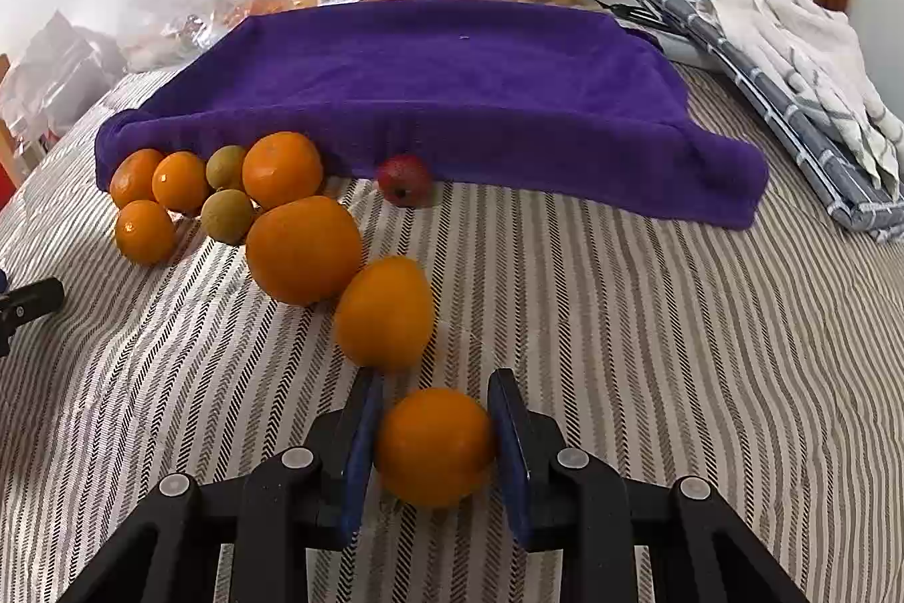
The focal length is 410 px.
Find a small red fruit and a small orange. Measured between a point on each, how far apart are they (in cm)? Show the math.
Small red fruit: at (404, 180), depth ≈ 17.4 cm
Small orange: at (435, 448), depth ≈ 9.2 cm
Difference in the image plane ≈ 8.3 cm
Depth difference = 17.4 − 9.2 = 8.2 cm
Total distance = √(difference in the image plane² + depth difference²) = √(8.3² + 8.2²) = 11.7 cm
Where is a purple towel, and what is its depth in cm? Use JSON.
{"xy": [461, 88], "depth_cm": 24.6}
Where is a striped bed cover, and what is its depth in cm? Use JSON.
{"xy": [662, 342], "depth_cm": 13.6}
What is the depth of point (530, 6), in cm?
28.7
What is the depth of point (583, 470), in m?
0.073
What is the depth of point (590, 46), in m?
0.269
